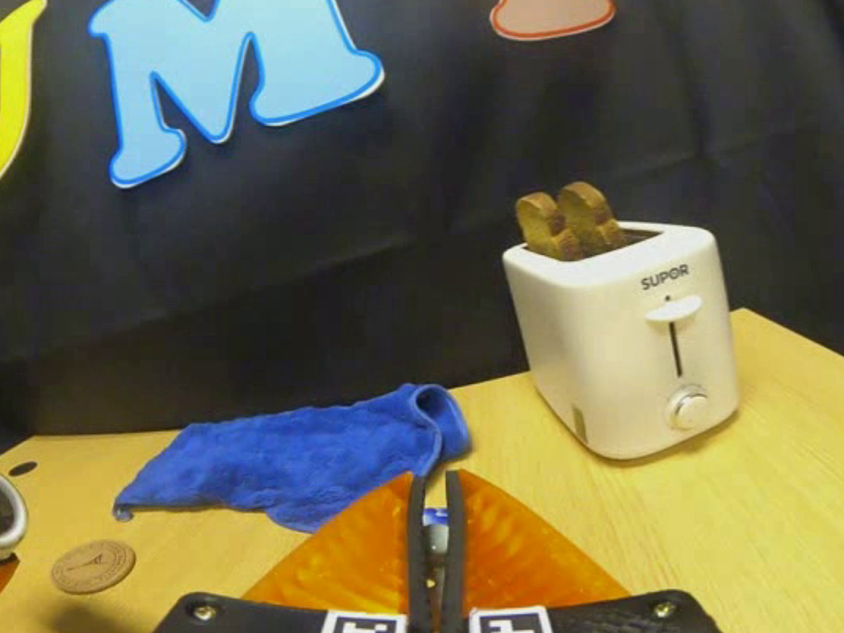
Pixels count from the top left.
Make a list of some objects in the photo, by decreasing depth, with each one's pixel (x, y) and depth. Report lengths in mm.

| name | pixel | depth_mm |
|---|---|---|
| blue towel | [303, 466] | 400 |
| white toaster | [630, 347] | 299 |
| round wooden coaster | [96, 566] | 286 |

